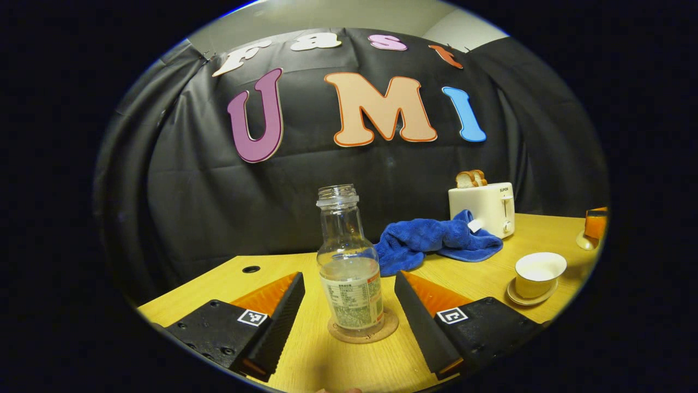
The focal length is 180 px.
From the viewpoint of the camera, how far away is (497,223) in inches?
11.64

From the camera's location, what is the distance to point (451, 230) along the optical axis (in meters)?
0.30

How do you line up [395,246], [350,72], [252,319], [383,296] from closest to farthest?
[252,319]
[383,296]
[395,246]
[350,72]

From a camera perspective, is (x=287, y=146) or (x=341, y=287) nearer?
(x=341, y=287)

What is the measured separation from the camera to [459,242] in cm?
28.8

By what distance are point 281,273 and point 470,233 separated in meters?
0.44

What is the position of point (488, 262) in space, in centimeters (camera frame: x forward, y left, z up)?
(23.4, -26.9, -13.6)

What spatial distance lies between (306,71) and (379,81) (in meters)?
0.26

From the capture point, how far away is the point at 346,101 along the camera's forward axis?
45.4 cm

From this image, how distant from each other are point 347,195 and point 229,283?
0.38 metres

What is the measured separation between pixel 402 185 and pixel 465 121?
1.341 feet

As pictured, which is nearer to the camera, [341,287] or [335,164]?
[341,287]

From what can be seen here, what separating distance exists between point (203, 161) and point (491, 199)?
0.87 m

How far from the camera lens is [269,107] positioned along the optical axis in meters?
0.42

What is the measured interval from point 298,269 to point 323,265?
0.942 ft

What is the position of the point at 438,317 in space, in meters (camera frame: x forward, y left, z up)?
(0.065, -0.049, -0.072)

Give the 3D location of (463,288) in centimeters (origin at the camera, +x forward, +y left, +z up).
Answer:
(18.9, -17.3, -15.1)

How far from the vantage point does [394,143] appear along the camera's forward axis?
1.577 ft

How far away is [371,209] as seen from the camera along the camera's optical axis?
1.623ft

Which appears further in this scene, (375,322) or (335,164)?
(335,164)

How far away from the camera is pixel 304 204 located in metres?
0.48

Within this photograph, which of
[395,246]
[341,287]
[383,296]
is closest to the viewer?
[341,287]

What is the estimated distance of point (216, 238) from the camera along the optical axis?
0.47 meters
